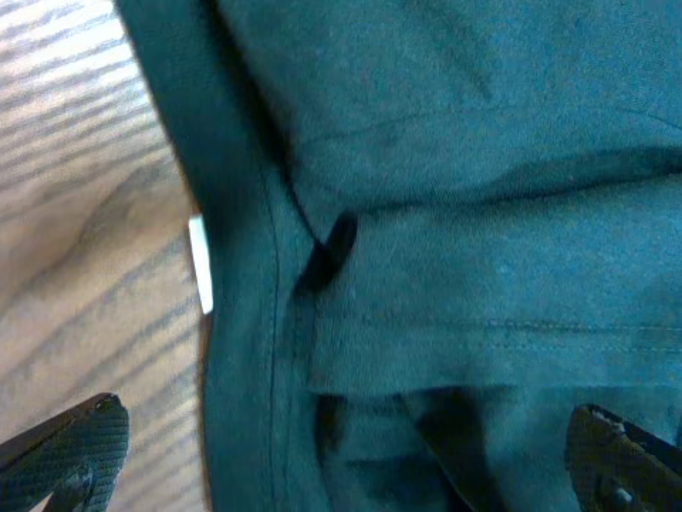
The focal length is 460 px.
[INFO] wrist-cam fingertip alignment to the grey-green cloth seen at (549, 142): Right: 0.06 metres / up: 0.04 metres
[INFO] the grey-green cloth observed depth: 0.14 metres
